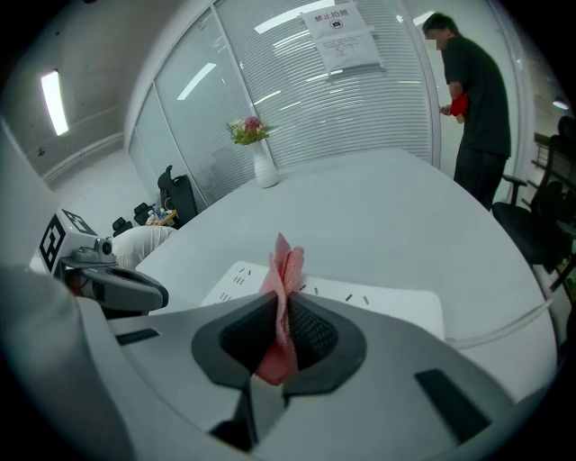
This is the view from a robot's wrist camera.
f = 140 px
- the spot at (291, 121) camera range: 762mm
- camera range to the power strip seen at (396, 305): 79mm
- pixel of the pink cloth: (281, 275)
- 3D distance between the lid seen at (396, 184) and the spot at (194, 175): not in the image
